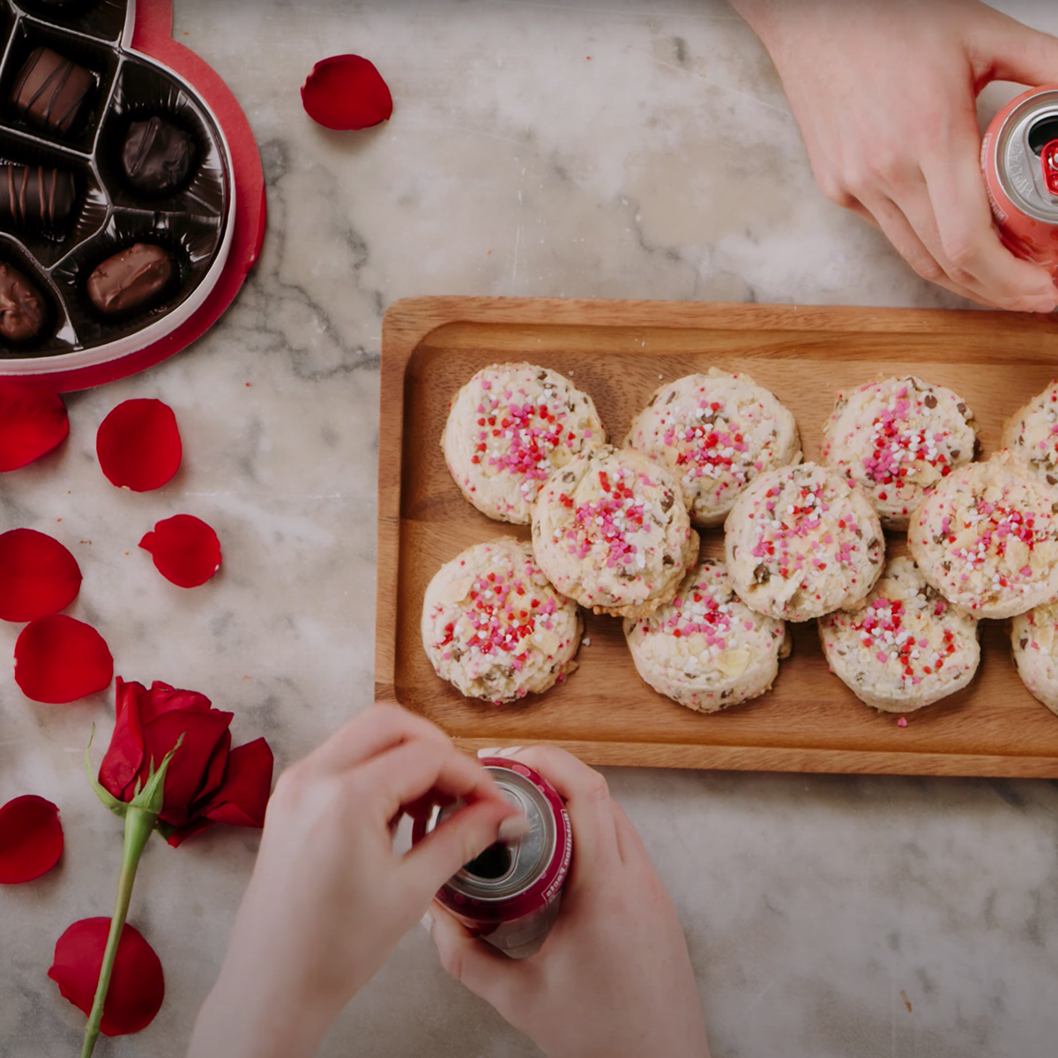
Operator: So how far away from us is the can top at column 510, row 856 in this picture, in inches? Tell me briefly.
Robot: Maybe 19.7 inches.
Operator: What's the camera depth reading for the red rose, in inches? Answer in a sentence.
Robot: Its depth is about 24.4 inches.
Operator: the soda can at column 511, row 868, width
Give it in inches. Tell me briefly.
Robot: Probably around 2.8 inches.
